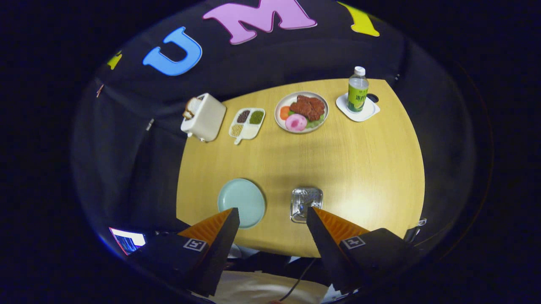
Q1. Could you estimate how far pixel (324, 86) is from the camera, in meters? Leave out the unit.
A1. 0.522

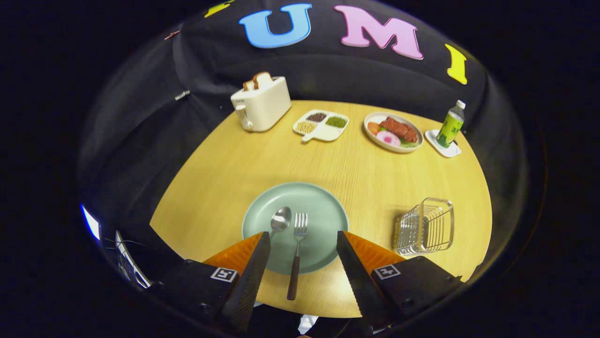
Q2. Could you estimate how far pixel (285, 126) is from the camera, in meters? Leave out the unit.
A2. 0.528

